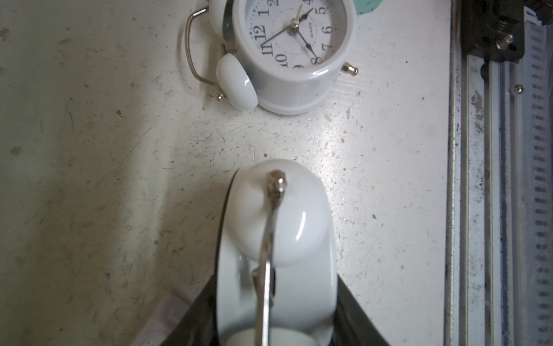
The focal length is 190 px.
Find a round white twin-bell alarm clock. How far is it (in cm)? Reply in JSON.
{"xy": [292, 37], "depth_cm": 12.7}
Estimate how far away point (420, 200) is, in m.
0.180
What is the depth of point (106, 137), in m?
0.138
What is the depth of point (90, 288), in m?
0.130
